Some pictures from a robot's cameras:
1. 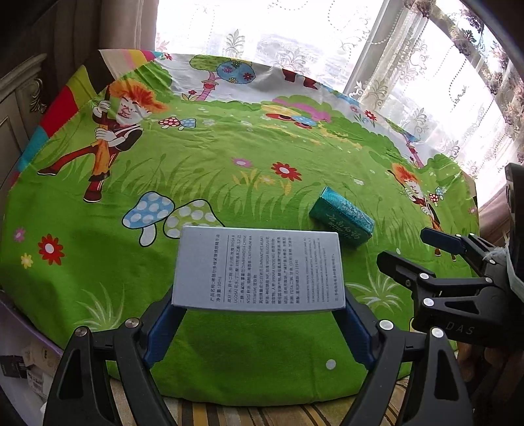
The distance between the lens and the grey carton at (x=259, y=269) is 3.7 inches.
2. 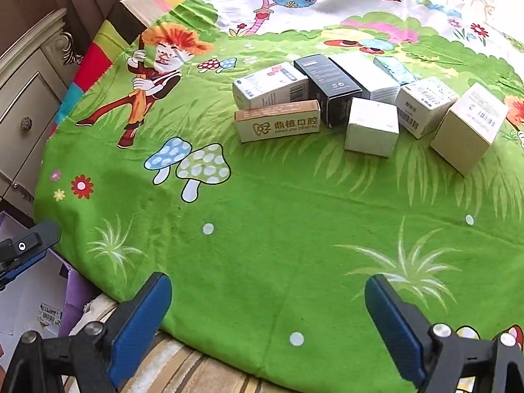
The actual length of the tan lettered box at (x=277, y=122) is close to 3.1 inches.
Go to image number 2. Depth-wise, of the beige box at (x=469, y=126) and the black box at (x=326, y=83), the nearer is the beige box.
